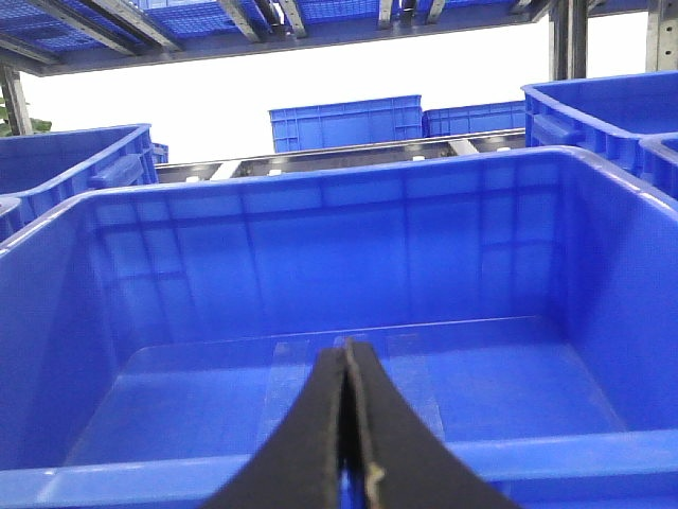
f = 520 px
The range from the camera to the box at [319, 266] is 47cm.
The range from the camera to the surface at [662, 478] is 15cm.
From the lens, the surface at [128, 60] is about 200cm away.
The surface at [480, 127] has a depth from the camera of 178cm.
The Euclidean distance from the box at [319, 266] to the surface at [662, 478] measures 34cm.
Checking the surface at [654, 440] against the surface at [671, 195], the one with less depth is the surface at [654, 440].
In this image, the depth of the surface at [76, 293] is roughly 42cm.
Seen from the camera, the surface at [588, 288] lies at a depth of 41cm.
